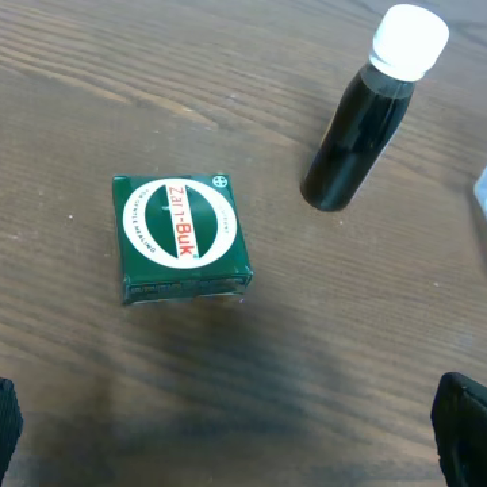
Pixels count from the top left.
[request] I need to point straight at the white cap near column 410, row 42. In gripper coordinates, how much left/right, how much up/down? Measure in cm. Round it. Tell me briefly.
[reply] Shift 9 cm right and 7 cm up.
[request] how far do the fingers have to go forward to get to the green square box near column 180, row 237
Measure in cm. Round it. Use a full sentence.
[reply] In the pointing direction, the distance still to close between the jaws and the green square box near column 180, row 237 is 12 cm.
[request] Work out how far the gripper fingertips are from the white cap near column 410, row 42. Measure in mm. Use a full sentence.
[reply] The straight-line distance between the gripper tips and the white cap near column 410, row 42 is 180 mm.
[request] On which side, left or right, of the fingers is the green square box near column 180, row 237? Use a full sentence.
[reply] The side of the gripper that the green square box near column 180, row 237 is on is the left.
